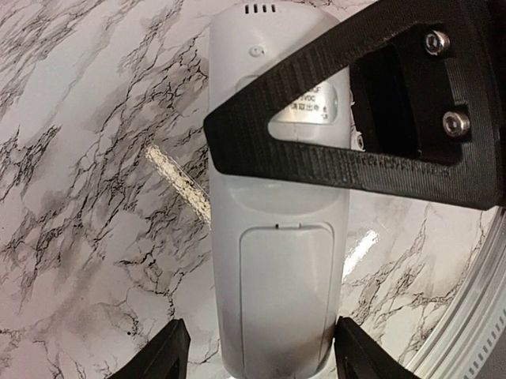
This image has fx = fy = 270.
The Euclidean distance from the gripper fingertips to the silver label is 8.2 cm.
